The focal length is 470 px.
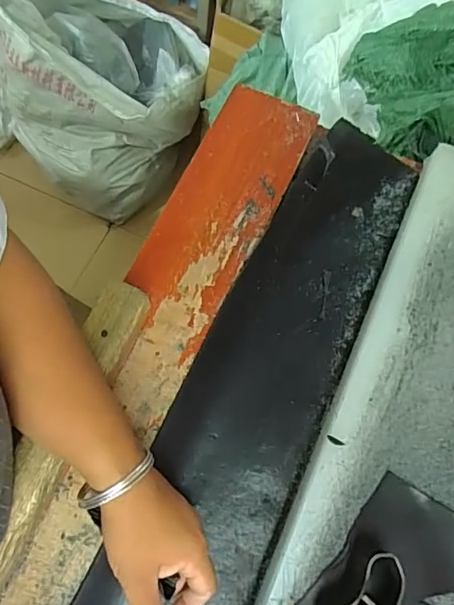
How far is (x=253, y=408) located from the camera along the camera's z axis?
0.460 meters

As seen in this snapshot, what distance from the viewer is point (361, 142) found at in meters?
0.548

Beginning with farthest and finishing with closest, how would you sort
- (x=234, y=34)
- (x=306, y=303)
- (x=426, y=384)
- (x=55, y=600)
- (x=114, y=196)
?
(x=114, y=196) > (x=234, y=34) > (x=306, y=303) > (x=426, y=384) > (x=55, y=600)

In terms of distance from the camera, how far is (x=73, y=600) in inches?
14.81

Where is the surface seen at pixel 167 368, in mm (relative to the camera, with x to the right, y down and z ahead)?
(-59, 63, 449)

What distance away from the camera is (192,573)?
1.142 ft

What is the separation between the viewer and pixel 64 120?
129.1 centimetres

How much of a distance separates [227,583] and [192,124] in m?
1.289

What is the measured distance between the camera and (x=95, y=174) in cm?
137.8

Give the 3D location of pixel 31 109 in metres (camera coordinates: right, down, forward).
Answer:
(-0.547, -0.538, 1.269)

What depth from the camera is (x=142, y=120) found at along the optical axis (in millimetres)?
1254

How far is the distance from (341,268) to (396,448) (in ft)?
0.631

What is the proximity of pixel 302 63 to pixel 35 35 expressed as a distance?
0.623 meters

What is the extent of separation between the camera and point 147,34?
124.8cm

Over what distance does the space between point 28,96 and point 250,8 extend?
2.072 feet

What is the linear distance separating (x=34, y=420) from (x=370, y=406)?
291 mm

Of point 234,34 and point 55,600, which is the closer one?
point 55,600

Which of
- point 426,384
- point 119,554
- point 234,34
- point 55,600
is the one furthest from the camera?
point 234,34

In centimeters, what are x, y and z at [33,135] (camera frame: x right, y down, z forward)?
(-57.1, -49.2, 134.1)

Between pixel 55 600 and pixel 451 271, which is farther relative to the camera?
pixel 451 271

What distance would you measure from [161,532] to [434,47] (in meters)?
0.614

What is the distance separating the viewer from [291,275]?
0.509m

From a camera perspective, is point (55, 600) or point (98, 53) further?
point (98, 53)
